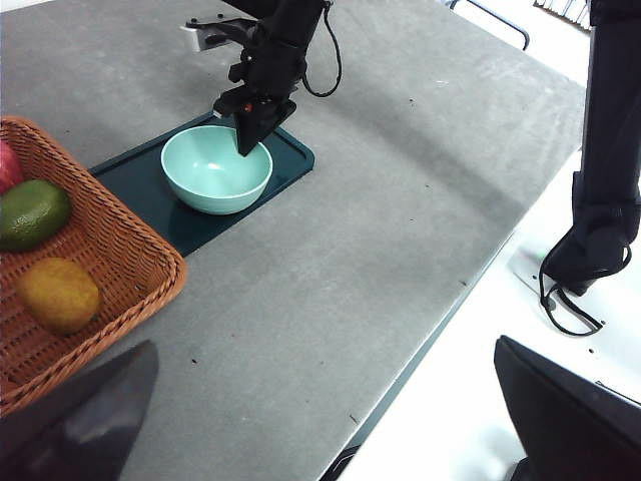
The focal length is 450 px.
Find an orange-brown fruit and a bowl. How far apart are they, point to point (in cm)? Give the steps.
Orange-brown fruit: pixel (58, 294), depth ≈ 38.6 cm
Bowl: pixel (215, 168), depth ≈ 56.6 cm
Difference in the image plane ≈ 16.1 cm
Depth difference = 56.6 − 38.6 = 18.0 cm
Distance = √(difference in the image plane² + depth difference²) = √(16.1² + 18.0²) = 24.1 cm
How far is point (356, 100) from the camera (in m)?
0.735
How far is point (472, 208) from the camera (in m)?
0.636
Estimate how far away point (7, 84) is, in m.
0.600
